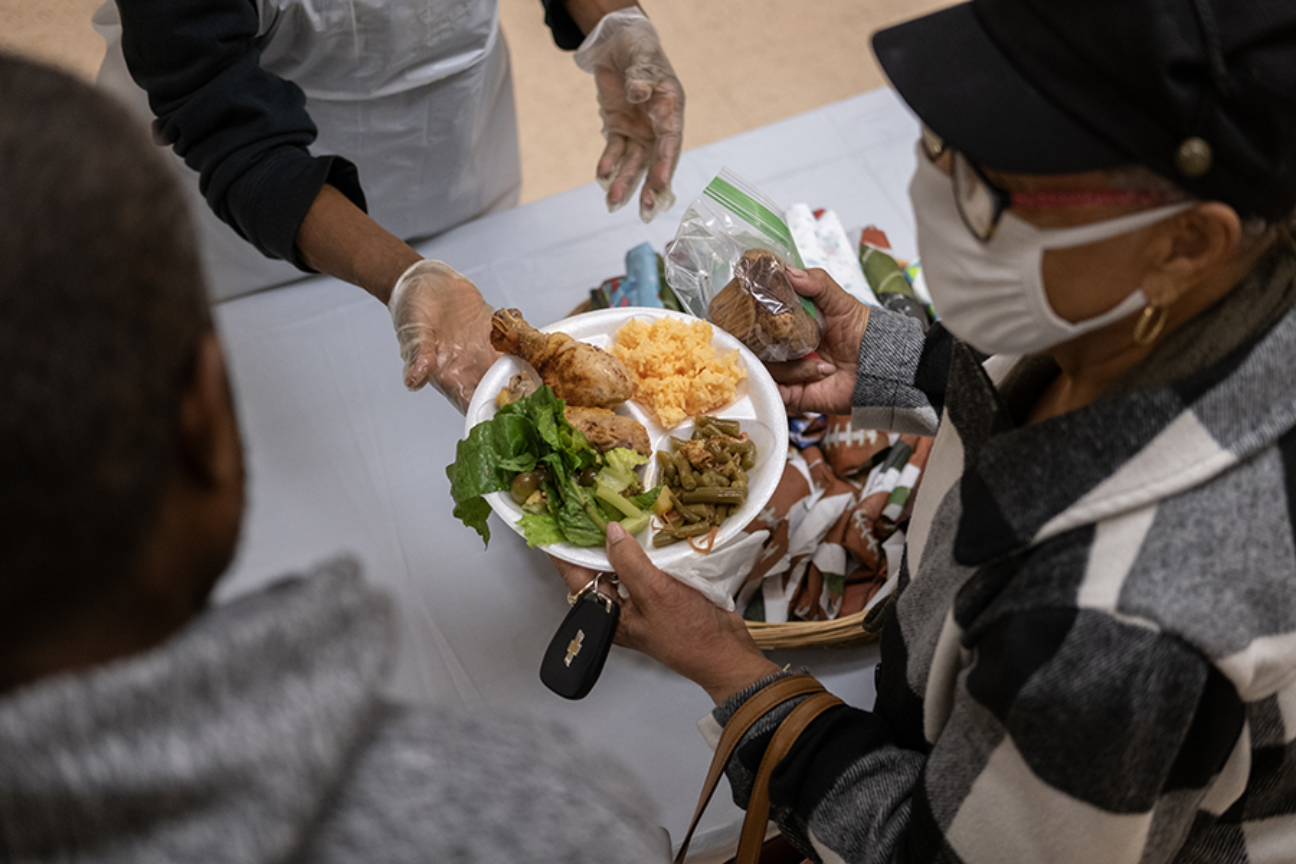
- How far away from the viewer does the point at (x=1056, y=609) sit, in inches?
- ~19.6 inches.
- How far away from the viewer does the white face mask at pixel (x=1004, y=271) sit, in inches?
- ~21.3 inches.
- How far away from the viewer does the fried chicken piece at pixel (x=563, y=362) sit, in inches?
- ~32.5 inches.
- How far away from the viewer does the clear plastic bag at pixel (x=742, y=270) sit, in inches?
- ~34.4 inches.
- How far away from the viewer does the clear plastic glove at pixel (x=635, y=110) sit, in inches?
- ~39.0 inches.
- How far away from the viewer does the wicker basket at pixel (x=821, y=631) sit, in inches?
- ~31.7 inches.
